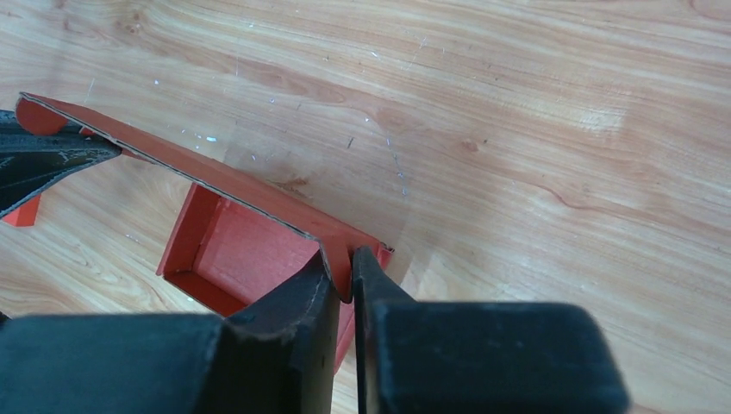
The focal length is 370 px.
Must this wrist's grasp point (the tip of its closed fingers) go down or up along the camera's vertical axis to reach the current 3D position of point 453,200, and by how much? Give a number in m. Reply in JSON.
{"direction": "up", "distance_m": 0.020}

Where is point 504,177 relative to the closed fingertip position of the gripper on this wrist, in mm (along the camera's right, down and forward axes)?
(84, -33, 53)

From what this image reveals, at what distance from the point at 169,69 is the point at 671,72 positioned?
1.033ft

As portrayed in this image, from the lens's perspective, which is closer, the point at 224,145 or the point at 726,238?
the point at 726,238

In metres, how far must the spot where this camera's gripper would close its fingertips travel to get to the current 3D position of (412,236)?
0.076

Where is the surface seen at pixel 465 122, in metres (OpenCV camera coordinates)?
(0.059, -0.047, 0.210)

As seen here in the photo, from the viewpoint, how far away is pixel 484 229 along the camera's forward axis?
20.5 cm

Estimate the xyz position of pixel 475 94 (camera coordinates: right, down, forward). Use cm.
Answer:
(6.4, -6.2, 20.9)

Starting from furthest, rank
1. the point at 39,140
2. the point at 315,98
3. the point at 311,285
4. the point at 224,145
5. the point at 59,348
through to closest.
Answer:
the point at 224,145 → the point at 315,98 → the point at 39,140 → the point at 311,285 → the point at 59,348

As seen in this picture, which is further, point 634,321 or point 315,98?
point 315,98

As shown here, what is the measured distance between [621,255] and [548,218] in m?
0.038

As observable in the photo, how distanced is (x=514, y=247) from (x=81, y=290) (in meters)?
0.329

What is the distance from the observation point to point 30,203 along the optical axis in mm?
310

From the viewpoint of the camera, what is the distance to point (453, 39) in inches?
8.39

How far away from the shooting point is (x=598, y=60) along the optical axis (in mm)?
190

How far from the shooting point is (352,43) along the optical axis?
0.762ft

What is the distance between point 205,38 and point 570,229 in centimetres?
27.1

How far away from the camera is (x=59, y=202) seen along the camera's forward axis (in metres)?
0.308

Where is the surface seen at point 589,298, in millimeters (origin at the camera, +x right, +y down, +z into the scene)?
(117, 48, 188)

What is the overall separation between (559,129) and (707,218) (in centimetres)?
7.8

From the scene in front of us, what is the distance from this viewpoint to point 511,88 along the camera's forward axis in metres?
0.203

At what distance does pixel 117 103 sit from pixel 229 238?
154 mm

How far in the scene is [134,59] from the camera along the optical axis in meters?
0.288

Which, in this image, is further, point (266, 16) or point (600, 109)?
point (266, 16)

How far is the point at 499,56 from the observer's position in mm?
205

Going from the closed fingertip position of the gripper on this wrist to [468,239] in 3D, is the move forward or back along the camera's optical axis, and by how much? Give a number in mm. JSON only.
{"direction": "forward", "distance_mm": 58}

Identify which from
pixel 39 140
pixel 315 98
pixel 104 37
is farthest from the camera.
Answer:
pixel 104 37
